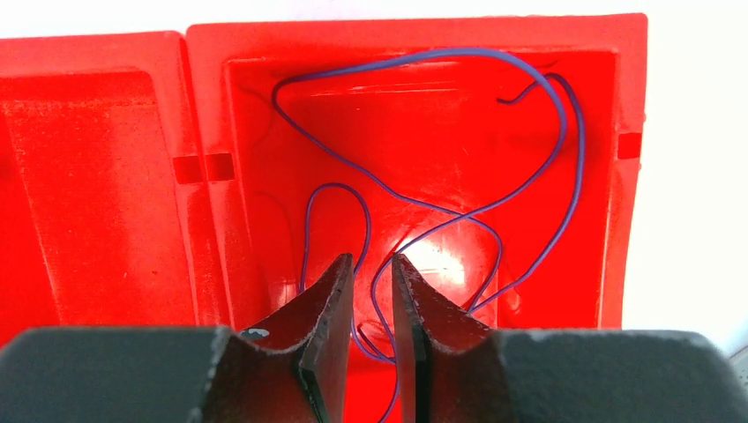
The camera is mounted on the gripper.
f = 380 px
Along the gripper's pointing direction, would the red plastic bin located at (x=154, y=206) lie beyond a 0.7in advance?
Yes.

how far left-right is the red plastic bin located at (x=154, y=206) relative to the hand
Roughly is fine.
Left 11cm.

